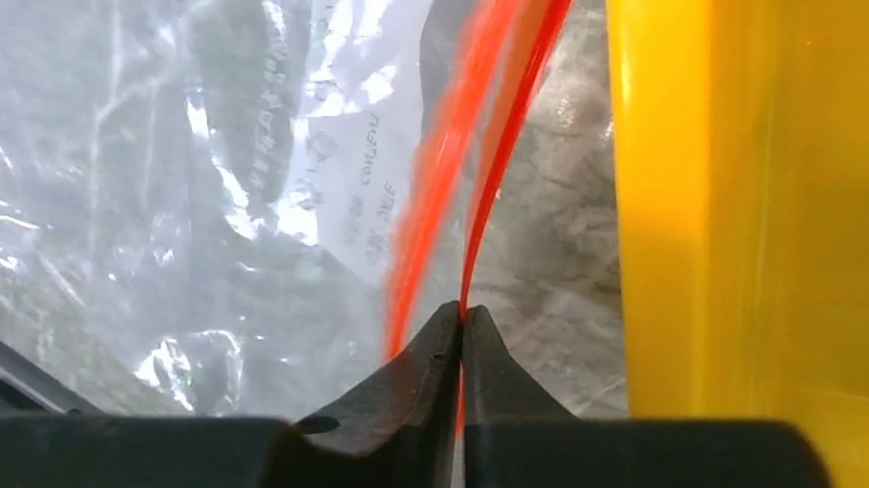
Question: What's the straight-line gap from fingertip to the yellow tray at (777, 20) in millimeters? Tell me briefly.
Answer: Roughly 95 millimetres.

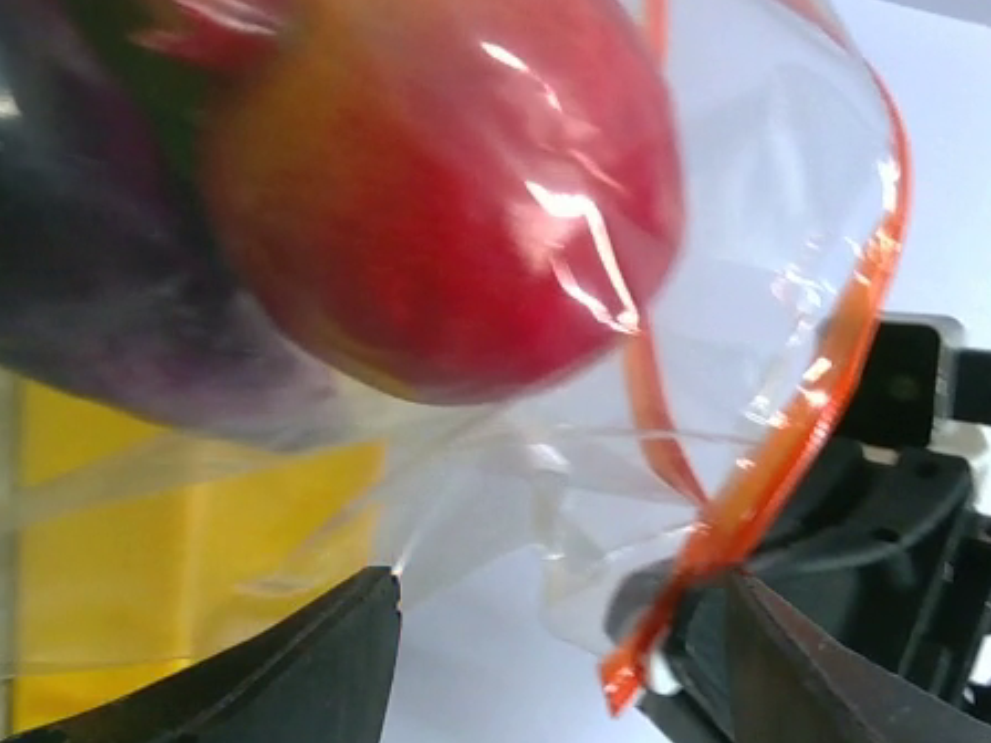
Question: What's the straight-line gap from fingertip to the red fruit at (443, 173) in millimeters? Tell me briefly.
Answer: Roughly 72 millimetres.

